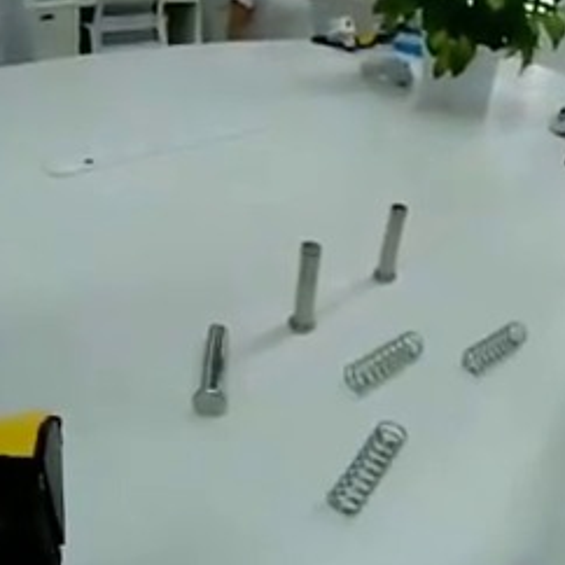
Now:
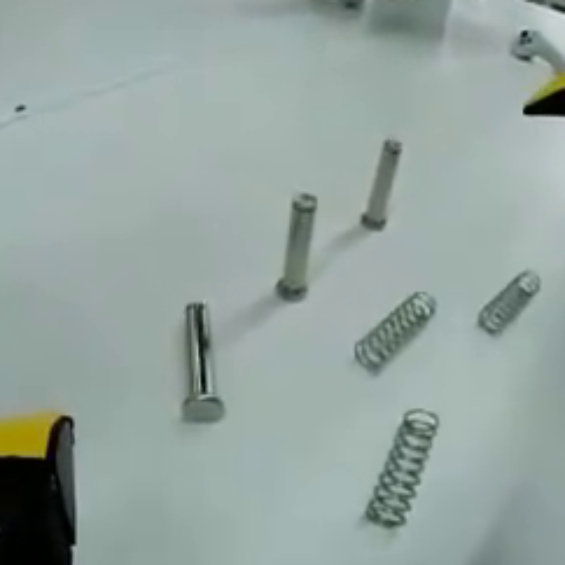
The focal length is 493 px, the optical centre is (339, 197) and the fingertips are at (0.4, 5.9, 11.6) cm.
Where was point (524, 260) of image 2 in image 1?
[514, 312]
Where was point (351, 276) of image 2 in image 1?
[355, 316]
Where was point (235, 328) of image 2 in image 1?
[250, 350]
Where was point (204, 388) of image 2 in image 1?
[212, 389]
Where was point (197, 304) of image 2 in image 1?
[219, 326]
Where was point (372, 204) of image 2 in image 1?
[383, 259]
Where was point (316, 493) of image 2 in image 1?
[299, 489]
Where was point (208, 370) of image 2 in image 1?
[221, 379]
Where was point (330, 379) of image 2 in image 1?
[323, 399]
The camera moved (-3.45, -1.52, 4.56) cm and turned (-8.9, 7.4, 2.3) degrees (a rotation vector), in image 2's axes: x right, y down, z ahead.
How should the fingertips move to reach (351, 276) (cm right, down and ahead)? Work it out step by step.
In image 1: (355, 316)
Lens distortion: small
Corrected for the turn = (355, 316) rotated by (8.9, -7.4, -2.3) degrees = (295, 238)
Shift in x = 295 - 351 = -56 px
Pixels from centre = 295 - 339 = -44 px
Depth = (focal length * move right - pixels from centre * move ahead) / shift = (493 * (-3.45) - (-44) * 4.56) / (-56) = (-1700.85 - (-200.64)) / (-56) = -1500.21 / (-56) = 26.8 cm
Right of the camera = (x - centre x) * depth / focal length = (351 - 339) * 26.8 / 493 = 0.7 cm
Down from the camera = (y - centre y) * depth / focal length = (276 - 197) * 26.8 / 493 = 4.3 cm
Offset = (right, down, depth) - fingertips = (0.7, 4.3, 26.8) - (0.4, 5.9, 11.6) = (0.3, -1.6, 15.2) cm
Between the fingers? no
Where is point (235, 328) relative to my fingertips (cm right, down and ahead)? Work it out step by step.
In image 1: (250, 350)
Lens distortion: small
Corrected for the turn = (250, 350) rotated by (8.9, -7.4, -2.3) degrees = (191, 277)
Shift in y = 277 - 328 = -51 px
Pixels from centre = 277 - 197 = 80 px
Depth = (focal length * move down - pixels from centre * move ahead) / shift = (493 * (-1.52) - 80 * 4.56) / (-51) = (-749.36 - 364.8) / (-51) = -1114.16 / (-51) = 21.8 cm
Right of the camera: about -4.8 cm
Down from the camera: about 6.0 cm
Offset = (right, down, depth) - fingertips = (-4.8, 6.0, 21.8) - (0.4, 5.9, 11.6) = (-5.2, 0.1, 10.2) cm
Between the fingers? no
